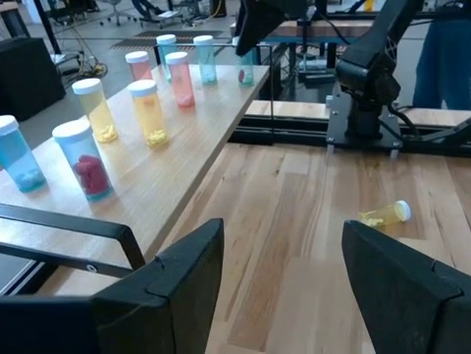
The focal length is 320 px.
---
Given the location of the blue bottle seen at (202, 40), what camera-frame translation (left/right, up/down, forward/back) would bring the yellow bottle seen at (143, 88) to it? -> right by 31 mm, up by 99 mm, forward by 127 mm
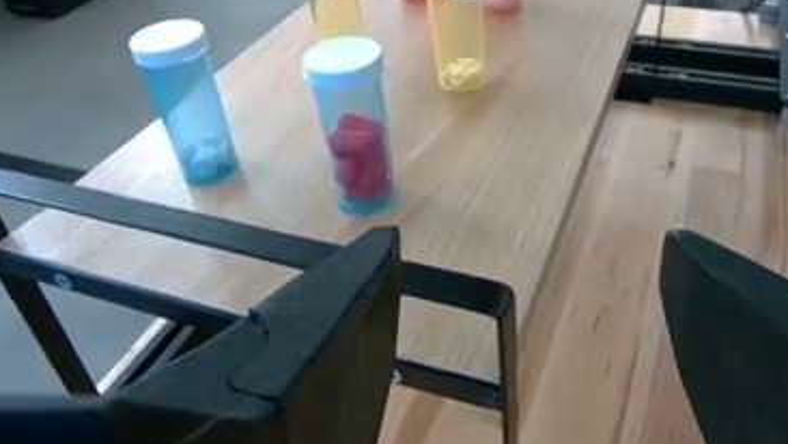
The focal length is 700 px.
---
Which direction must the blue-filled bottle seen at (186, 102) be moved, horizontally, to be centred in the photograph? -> right
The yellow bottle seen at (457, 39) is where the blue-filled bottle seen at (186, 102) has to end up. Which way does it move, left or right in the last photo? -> right
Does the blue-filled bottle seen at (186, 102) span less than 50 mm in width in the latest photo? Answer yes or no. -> yes
